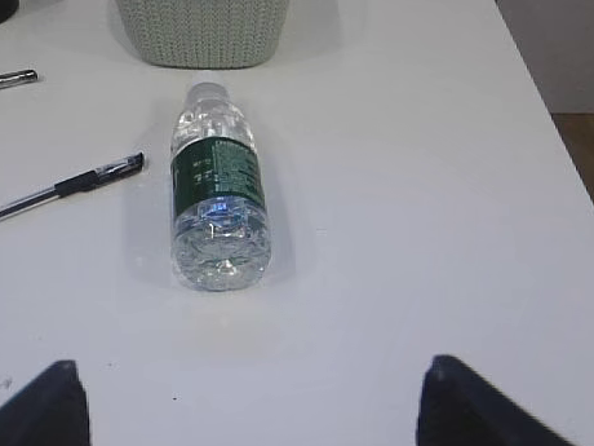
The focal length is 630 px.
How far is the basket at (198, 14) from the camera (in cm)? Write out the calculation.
Real size ≈ 13.3 cm
Edges: (120, 12), (286, 12)
Size in the image = 286 - 120 = 166 px
Depth = focal length * real size / size in the image = 630 * 13.3 / 166 = 50.5 cm
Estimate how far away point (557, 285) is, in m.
0.41
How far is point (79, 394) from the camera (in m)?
0.11
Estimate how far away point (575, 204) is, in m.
0.46
